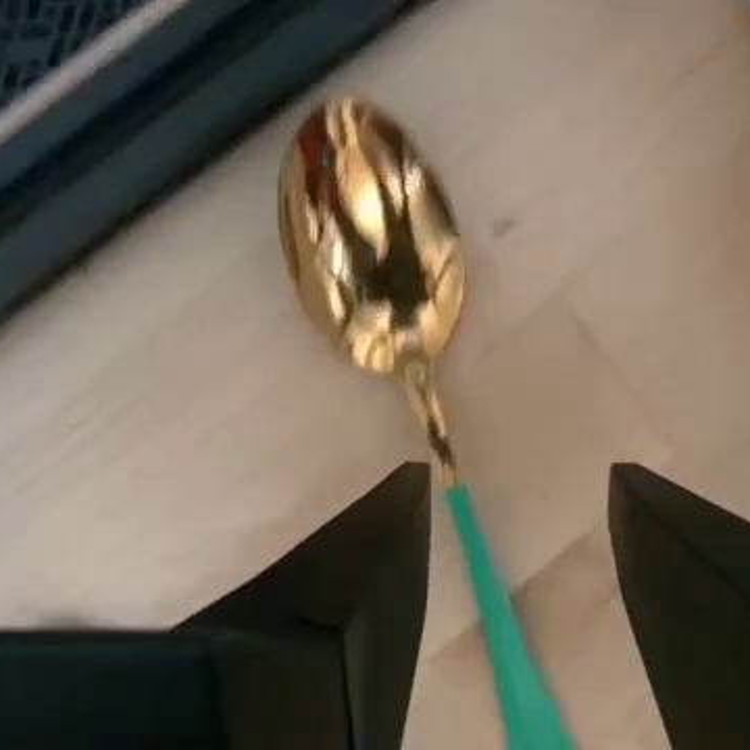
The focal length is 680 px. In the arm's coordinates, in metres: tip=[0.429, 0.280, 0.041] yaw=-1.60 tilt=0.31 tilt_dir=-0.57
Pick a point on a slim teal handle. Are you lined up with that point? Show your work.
Slim teal handle: at (532, 717)
Where the gripper would land: (484, 455)
Offset right in the image ≈ 0.012 m
Offset up in the image ≈ -0.064 m
Image right, in the arm's axes = (cos(yaw), sin(yaw)) = (cos(-1.60), sin(-1.60)) = (-0.029, -1.000)
Image up, in the arm's axes = (-sin(yaw), cos(yaw)) = (1.000, -0.029)
Move = offset right × image right + offset up × image up = 0.012 × (-0.029, -1.000) + (-0.064) × (1.000, -0.029) = (-0.064, -0.010) m
Target = tip + move = (0.429, 0.280) + (-0.064, -0.010) = (0.365, 0.270) m
Distance to move = √((-0.064)² + (-0.010)²) = 0.065 m
Lined up (within 0.02 m)? 0.065 ≥ 0.02, so no
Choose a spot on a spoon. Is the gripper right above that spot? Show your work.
Spoon: at (369, 238)
Where the gripper would land: (484, 455)
Offset right in the image ≈ -0.024 m
Offset up in the image ≈ 0.043 m
Image right, in the arm's axes = (cos(yaw), sin(yaw)) = (cos(-1.60), sin(-1.60)) = (-0.029, -1.000)
Image up, in the arm's axes = (-sin(yaw), cos(yaw)) = (1.000, -0.029)
Move = offset right × image right + offset up × image up = -0.024 × (-0.029, -1.000) + 0.043 × (1.000, -0.029) = (0.044, 0.023) m
Target = tip + move = (0.429, 0.280) + (0.044, 0.023) = (0.473, 0.303) m
Distance to move = √(0.044² + 0.023²) = 0.050 m
Lined up (within 0.02 m)? 0.050 ≥ 0.02, so no
